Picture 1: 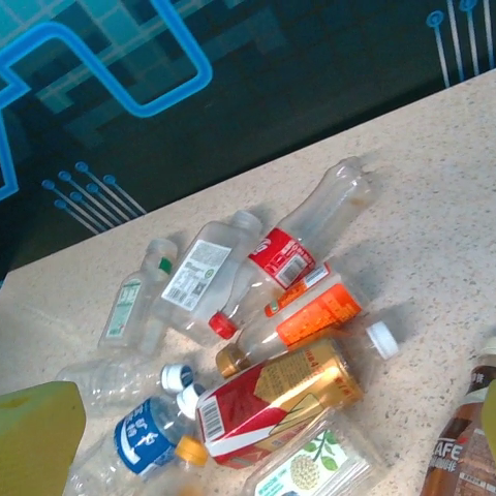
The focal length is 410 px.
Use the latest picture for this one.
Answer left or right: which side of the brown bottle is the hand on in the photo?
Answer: left
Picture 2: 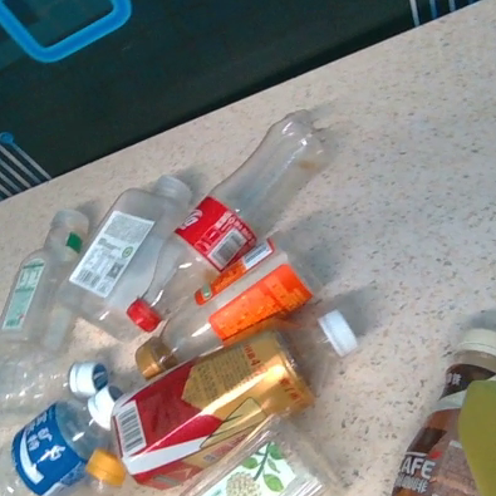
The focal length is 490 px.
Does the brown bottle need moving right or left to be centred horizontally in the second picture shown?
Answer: left
